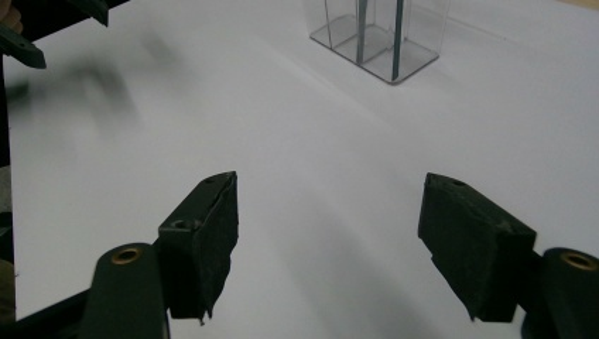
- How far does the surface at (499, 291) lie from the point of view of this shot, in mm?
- approx. 68mm
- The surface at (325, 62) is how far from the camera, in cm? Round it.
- approx. 30cm
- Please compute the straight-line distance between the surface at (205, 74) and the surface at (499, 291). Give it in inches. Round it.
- approx. 13in
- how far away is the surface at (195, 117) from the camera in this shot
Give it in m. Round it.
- approx. 0.29m
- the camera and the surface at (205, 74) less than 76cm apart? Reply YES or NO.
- YES
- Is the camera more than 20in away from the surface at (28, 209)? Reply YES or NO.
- NO
